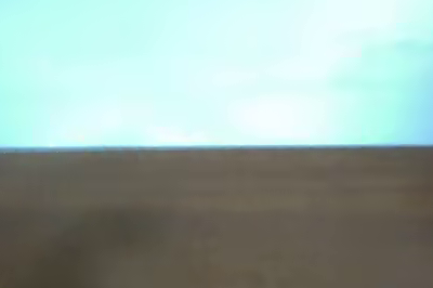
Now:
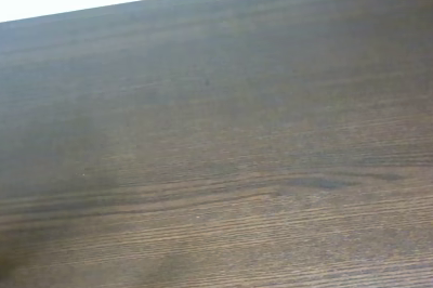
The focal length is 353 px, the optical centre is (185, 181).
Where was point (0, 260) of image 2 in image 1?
out of view
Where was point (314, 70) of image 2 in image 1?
[395, 276]
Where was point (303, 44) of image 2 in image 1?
[388, 240]
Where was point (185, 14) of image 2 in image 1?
[286, 174]
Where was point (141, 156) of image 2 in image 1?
out of view
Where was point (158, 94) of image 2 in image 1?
[261, 272]
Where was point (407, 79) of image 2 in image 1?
out of view
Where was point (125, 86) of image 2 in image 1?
[233, 255]
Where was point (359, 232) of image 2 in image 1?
out of view
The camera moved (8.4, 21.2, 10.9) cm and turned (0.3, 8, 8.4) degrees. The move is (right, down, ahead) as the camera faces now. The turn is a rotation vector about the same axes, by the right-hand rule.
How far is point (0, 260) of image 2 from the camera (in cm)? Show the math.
In image 1: out of view, so can't triangulate
Depth by eye ≈ 26.8 cm
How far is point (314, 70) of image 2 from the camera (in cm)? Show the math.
In image 1: (395, 276)
Lens distortion: small
With the camera's turn undone = (395, 276) rotated by (-0.3, -8, -8.4) degrees = (344, 245)
Disparity in y = 245 - 70 = 175 px
Pixels from centre = 245 - 181 = 64 px
Depth = (focal length × move down - pixels from centre × move ahead) / disparity = (353 × 21.2 - 64 × 10.9) / 175 = (7483.6 - 697.6) / 175 = 6786 / 175 = 38.8 cm
